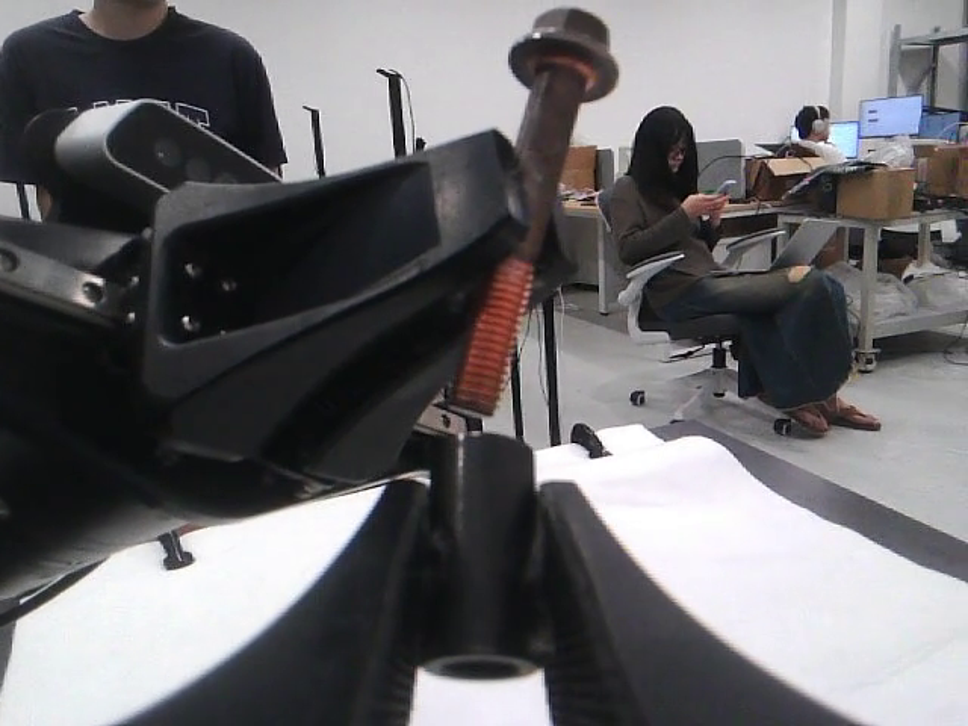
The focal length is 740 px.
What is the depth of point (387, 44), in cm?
436.3
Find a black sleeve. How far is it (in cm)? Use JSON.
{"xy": [260, 136], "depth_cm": 125.1}
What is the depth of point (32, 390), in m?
0.14
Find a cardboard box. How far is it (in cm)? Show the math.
Pixel: (580, 162)
Opposite edges: (578, 190), (580, 147)
Size in pixels = sqrt((580 - 578)^2 + (190 - 147)^2) = 43 px
Actual size: about 28.2 cm
Distance from the camera = focal length * actual size / size in pixels = 740 * 28.2 / 43 = 485.3 cm
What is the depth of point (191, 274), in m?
0.15
